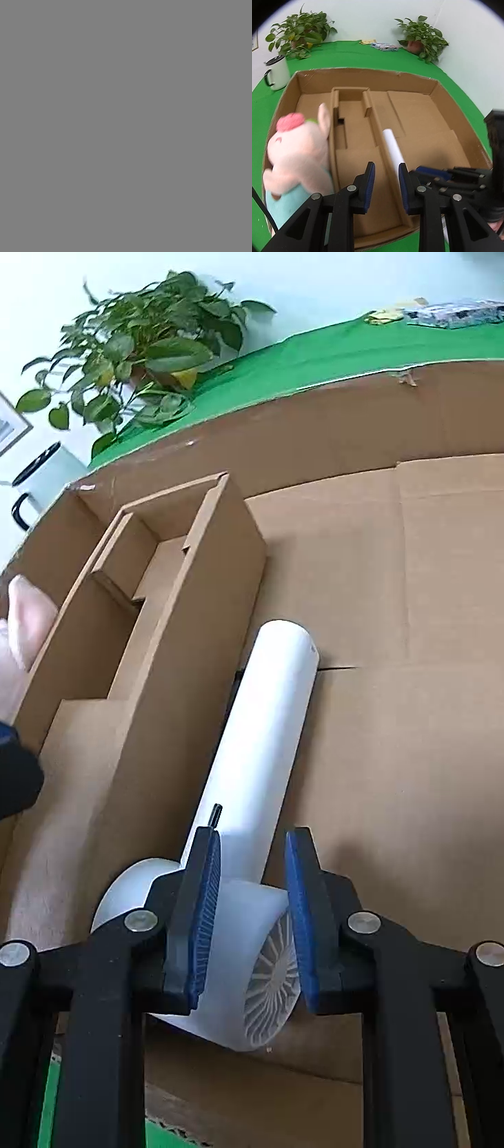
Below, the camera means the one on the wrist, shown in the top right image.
Checking: how far is the shallow cardboard box located at column 366, row 74 from my camera right now in centimeters?
Answer:
30.2
Tell me which of the pink plush pig located at column 298, row 147 and the flat packet located at column 384, row 46 sits nearer to the lens.
Answer:
pink plush pig
Find the depth of the point at column 330, row 159. Give it in centimeters.
Answer:
13.7
whats closer to the camera the point at column 324, row 51 or the point at column 385, row 157
Answer:
point at column 385, row 157
What's the camera's distance to the point at column 379, row 99 in centimeters?
Answer:
33.2
Which is the far one, the point at column 461, row 139 or the point at column 330, row 55?
Answer:
point at column 330, row 55
Looking at this photo, what's the depth of the point at column 458, row 185 in centimeters?
Answer:
9.5
